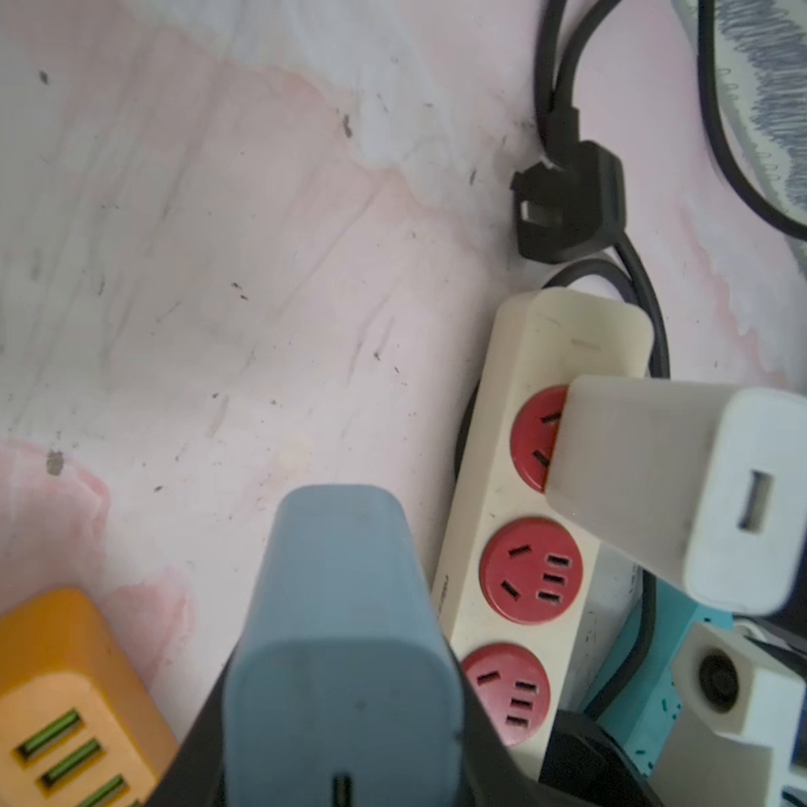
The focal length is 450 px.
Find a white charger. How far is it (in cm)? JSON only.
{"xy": [685, 469], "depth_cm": 10.0}
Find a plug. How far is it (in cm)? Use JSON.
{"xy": [569, 194], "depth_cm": 16.0}
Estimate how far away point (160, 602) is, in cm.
13.3
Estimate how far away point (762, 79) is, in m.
0.273
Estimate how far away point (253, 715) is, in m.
0.063
